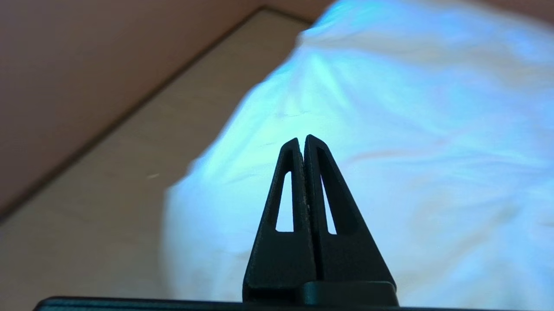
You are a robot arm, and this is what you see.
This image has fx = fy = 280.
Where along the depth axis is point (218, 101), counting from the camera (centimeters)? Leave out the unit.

144

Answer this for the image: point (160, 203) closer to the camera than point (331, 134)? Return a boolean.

False

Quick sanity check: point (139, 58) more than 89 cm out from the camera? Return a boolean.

True

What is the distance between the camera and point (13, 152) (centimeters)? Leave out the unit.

91

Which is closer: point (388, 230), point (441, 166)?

point (388, 230)

